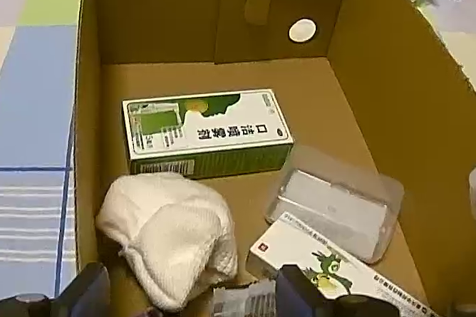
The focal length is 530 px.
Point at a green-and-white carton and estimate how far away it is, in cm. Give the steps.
Position in the image: (207, 135)
Endpoints: (126, 142), (288, 128)
Span in the image = √((288 - 126)² + (142 - 128)²) = 163 px
Real span ≈ 11.4 cm
Distance = focal length · real span / span in the image = 530 · 11.4 / 163 = 37.1 cm
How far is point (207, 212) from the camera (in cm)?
29.1
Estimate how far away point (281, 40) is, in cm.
45.6
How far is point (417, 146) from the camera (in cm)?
33.6
